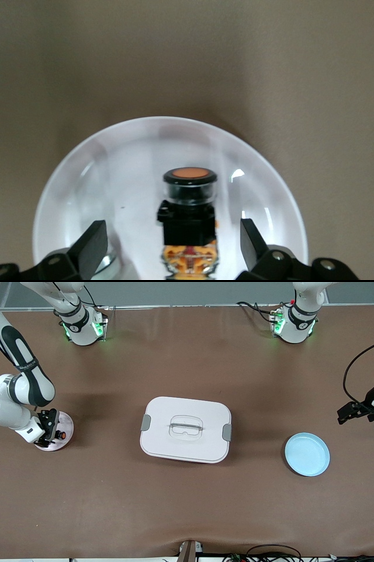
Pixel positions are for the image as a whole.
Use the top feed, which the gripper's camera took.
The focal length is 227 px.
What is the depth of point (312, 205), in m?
0.158
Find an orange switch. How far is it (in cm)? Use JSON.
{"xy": [188, 219], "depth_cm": 13.5}
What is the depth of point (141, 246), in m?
0.168
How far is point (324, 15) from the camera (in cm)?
14.8
